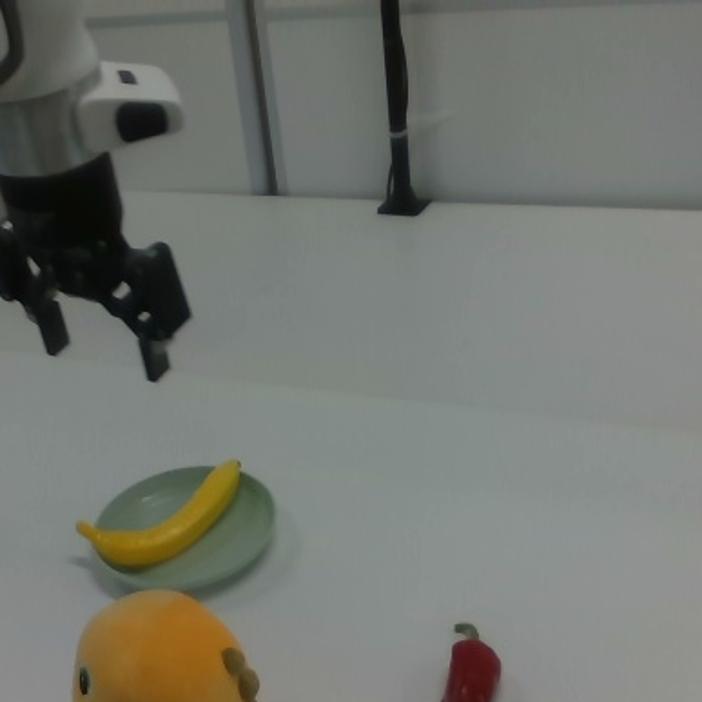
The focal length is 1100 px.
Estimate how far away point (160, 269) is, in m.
0.717
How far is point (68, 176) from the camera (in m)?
0.687
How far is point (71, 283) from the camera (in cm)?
75.4
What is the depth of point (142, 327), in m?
0.743
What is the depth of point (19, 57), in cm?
60.6
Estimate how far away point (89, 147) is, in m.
0.669
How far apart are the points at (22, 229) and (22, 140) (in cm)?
7.0
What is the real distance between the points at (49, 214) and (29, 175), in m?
0.027
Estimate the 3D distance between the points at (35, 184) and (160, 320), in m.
0.118
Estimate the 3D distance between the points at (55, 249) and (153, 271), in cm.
6.4
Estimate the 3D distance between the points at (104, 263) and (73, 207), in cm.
4.9
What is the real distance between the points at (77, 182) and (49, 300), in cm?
14.1
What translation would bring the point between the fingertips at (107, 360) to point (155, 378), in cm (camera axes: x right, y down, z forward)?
3.7, 1.5, -3.1
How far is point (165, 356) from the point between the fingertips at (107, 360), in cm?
5.9
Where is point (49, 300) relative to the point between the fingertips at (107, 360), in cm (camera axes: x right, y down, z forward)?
-4.2, -4.4, -0.2
